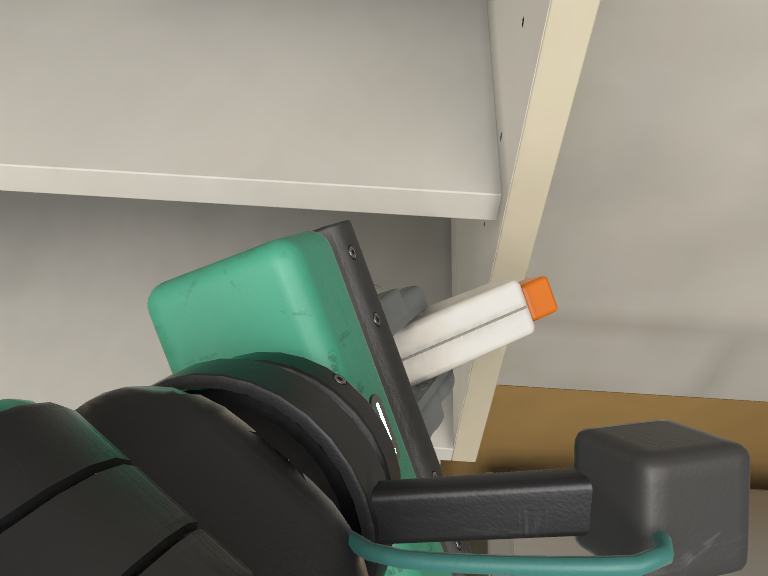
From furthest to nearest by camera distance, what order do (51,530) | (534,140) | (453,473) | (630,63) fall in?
(453,473) > (630,63) > (534,140) > (51,530)

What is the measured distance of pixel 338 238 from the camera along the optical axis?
0.205 meters

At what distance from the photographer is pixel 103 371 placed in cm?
56.1

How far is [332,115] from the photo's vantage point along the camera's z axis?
0.395 m

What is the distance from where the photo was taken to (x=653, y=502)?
12.3 cm

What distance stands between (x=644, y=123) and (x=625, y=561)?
2.090 feet

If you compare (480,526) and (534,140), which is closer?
(480,526)

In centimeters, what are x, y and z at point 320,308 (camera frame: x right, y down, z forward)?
(-1.6, 0.5, 18.0)

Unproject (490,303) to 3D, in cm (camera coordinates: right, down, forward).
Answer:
(4.2, 0.6, 29.2)

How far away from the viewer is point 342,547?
0.139 meters

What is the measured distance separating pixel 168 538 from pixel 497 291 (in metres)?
0.208

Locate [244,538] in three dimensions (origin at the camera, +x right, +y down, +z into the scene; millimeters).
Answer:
(-25, 45, 133)

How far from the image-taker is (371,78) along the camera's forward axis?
0.420 m

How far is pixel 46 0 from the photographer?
46.4cm

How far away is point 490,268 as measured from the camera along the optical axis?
38.9 centimetres

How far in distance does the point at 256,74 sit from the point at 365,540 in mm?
334

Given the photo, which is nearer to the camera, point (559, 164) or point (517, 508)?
point (517, 508)

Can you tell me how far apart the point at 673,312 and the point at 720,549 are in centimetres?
81.6

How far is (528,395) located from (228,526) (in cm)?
94.6

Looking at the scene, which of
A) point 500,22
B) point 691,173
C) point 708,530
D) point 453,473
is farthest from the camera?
point 453,473

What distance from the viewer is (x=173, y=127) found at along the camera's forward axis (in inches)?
15.12

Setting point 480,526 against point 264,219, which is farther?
point 264,219

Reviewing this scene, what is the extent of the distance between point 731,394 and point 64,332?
862 millimetres
